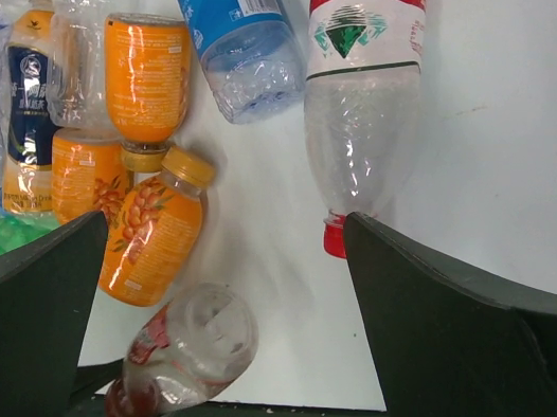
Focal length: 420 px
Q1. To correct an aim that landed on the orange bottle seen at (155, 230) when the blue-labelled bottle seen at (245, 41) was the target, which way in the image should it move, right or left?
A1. Right.

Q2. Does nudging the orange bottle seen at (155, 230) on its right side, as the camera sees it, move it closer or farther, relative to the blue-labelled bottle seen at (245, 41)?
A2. Farther.

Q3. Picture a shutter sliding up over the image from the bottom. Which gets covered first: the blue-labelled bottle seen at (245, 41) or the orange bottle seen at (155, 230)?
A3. The orange bottle.

